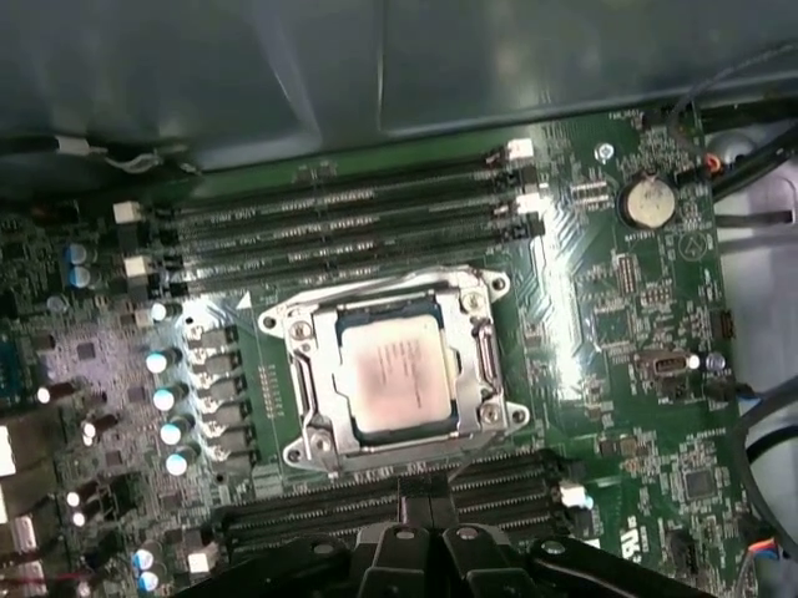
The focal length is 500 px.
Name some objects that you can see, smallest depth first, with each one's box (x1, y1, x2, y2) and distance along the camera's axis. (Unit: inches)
- black cable: [731, 376, 798, 554]; 7.0 in
- cylindrical capacitor: [36, 381, 77, 405]; 7.3 in
- black cable: [666, 40, 798, 159]; 7.3 in
- cylindrical capacitor: [65, 243, 96, 265]; 7.4 in
- cylindrical capacitor: [81, 414, 118, 441]; 7.4 in
- cylindrical capacitor: [67, 265, 101, 289]; 7.4 in
- cylindrical capacitor: [66, 480, 99, 508]; 7.5 in
- cylindrical capacitor: [150, 301, 182, 323]; 7.5 in
- cylindrical capacitor: [145, 349, 180, 374]; 7.5 in
- cylindrical capacitor: [152, 384, 187, 412]; 7.5 in
- cylindrical capacitor: [72, 498, 103, 527]; 7.5 in
- cylindrical capacitor: [160, 414, 195, 446]; 7.6 in
- cylindrical capacitor: [165, 445, 200, 477]; 7.6 in
- metal CPU socket bracket: [258, 267, 530, 473]; 7.7 in
- cylindrical capacitor: [132, 541, 162, 571]; 7.7 in
- silver CPU processor: [258, 267, 530, 473]; 7.7 in
- cylindrical capacitor: [137, 563, 167, 592]; 7.7 in
- black cable: [712, 126, 798, 203]; 8.4 in
- black cable: [747, 425, 798, 463]; 8.5 in
- black cable: [716, 211, 794, 228]; 8.8 in

